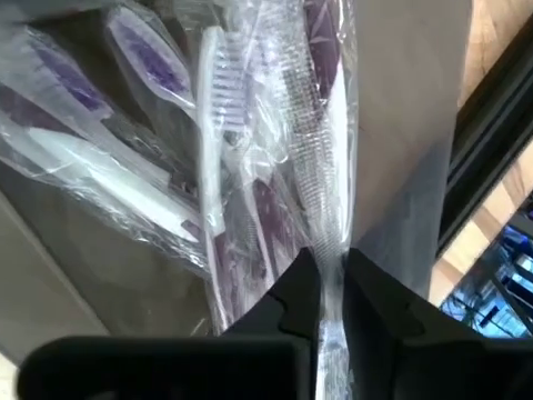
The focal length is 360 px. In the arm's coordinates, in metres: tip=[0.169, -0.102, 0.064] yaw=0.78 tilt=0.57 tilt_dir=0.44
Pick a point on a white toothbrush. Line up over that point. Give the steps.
White toothbrush: pixel (313, 156)
Where the gripper would land: (286, 218)
Offset right in the picture: about 0.003 m
Offset up in the picture: about 0.028 m
Picture right, in the arm's axes = (cos(yaw), sin(yaw)) = (cos(0.78), sin(0.78)) = (0.711, 0.703)
Picture up, in the arm's axes = (-sin(yaw), cos(yaw)) = (-0.703, 0.711)
Move = offset right * picture right + offset up * picture up = 0.003 * (0.711, 0.703) + 0.028 * (-0.703, 0.711) = (-0.018, 0.022) m
Target = tip + move = (0.169, -0.102) + (-0.018, 0.022) = (0.151, -0.080) m
Distance to move = sqrt((-0.018)^2 + 0.022^2) = 0.028 m
Lined up to begin with (within 0.02 m)? 0.028 >= 0.02, so no
